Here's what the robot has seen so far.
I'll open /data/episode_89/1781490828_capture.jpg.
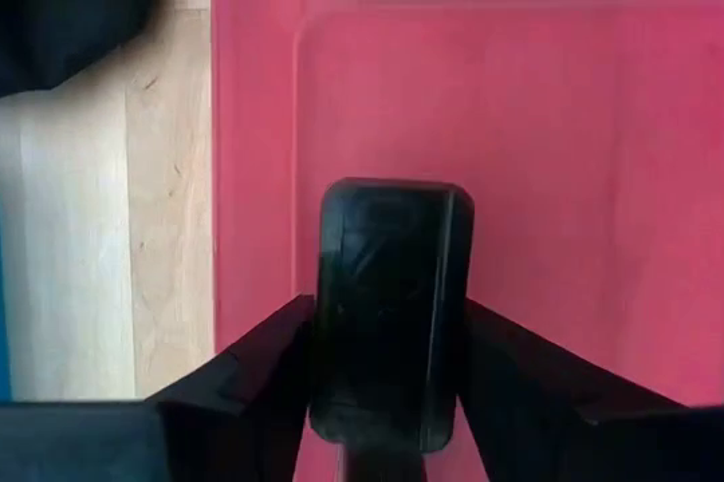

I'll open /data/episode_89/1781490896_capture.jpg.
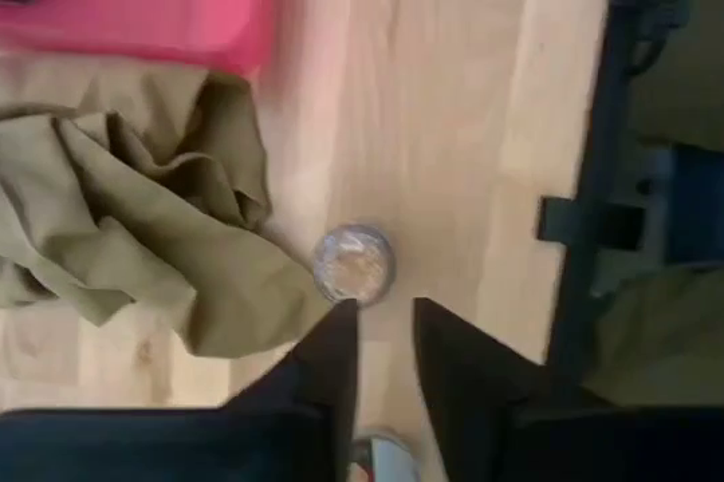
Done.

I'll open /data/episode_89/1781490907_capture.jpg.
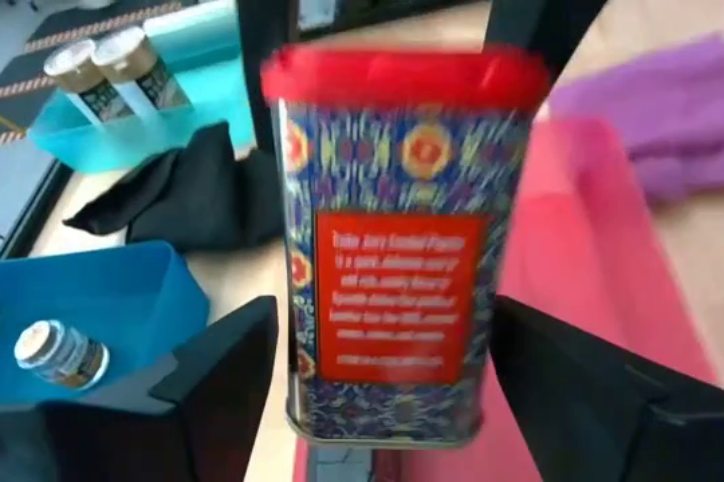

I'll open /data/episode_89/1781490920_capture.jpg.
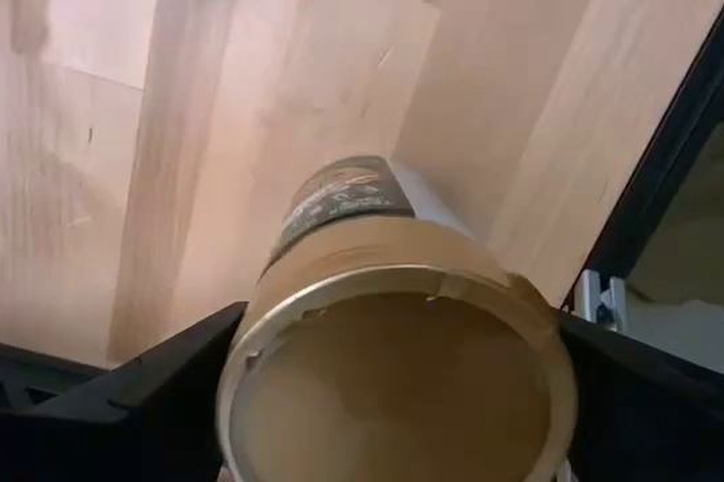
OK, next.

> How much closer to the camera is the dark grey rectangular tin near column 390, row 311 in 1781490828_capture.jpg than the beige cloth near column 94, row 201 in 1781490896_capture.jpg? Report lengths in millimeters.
95
